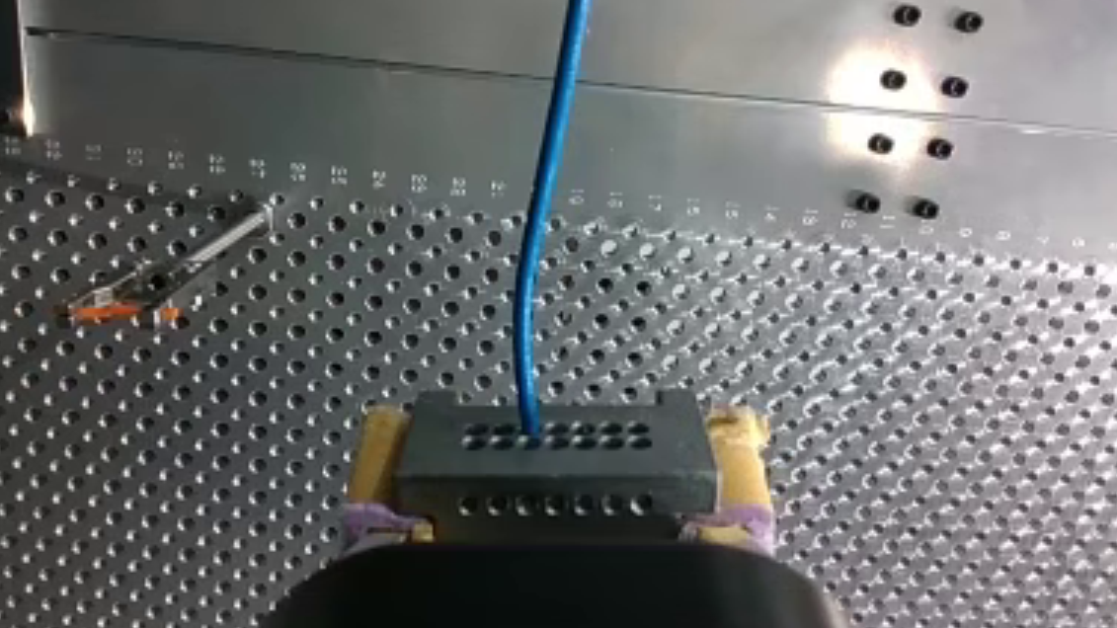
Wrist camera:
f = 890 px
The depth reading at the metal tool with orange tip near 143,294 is 328 millimetres.
